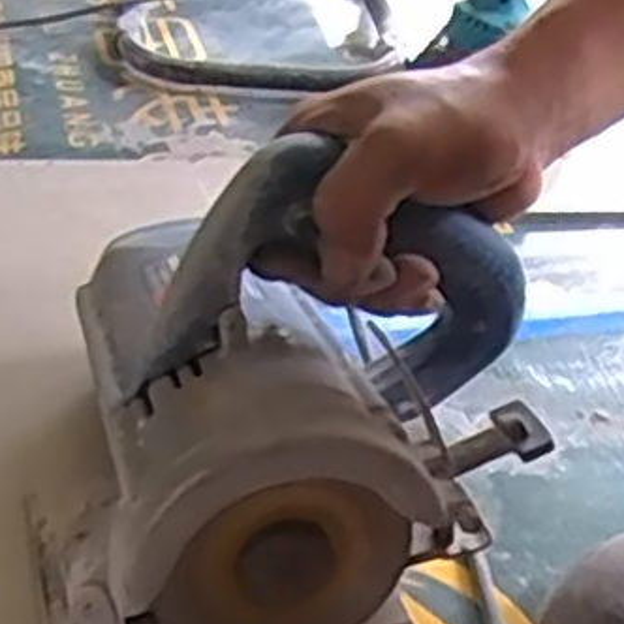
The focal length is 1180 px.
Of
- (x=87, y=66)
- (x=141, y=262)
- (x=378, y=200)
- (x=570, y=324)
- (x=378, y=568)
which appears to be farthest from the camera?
(x=87, y=66)

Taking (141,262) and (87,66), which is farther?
(87,66)

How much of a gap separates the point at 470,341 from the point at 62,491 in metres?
0.19

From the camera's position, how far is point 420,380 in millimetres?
484

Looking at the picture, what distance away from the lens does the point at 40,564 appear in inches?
18.56

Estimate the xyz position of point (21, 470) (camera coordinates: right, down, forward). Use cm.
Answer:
(-12.8, 7.0, 52.1)

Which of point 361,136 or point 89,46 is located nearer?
point 361,136

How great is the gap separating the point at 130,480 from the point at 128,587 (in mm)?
36

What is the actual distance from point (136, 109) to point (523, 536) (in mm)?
500

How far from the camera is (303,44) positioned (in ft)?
3.51

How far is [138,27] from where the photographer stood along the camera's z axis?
39.52 inches

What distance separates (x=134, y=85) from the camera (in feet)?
3.18

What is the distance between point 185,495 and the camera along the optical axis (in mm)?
398

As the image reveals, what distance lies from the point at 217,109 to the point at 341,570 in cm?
57.0

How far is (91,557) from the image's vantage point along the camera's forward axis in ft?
1.40

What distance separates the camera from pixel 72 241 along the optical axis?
0.67 metres

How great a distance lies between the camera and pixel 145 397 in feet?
1.48

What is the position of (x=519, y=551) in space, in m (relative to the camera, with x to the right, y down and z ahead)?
(0.099, 0.114, 0.582)

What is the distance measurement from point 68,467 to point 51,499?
0.065 feet

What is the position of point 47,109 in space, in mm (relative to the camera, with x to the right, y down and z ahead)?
(-209, -159, 914)

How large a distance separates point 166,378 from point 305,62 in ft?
2.02

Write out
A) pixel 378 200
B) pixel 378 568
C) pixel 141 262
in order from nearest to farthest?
pixel 378 200 → pixel 378 568 → pixel 141 262
